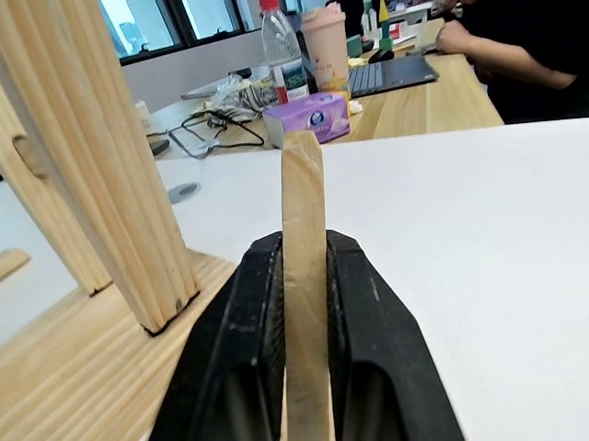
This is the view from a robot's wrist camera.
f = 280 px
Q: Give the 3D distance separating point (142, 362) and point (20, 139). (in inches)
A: Approximately 6.5 in
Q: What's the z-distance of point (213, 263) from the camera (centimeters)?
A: Approximately 22.9 cm
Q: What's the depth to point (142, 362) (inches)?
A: Approximately 6.6 in
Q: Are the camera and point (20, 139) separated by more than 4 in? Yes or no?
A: Yes
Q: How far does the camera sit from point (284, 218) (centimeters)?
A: Approximately 8.4 cm
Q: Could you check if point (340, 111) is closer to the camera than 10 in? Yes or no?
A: No
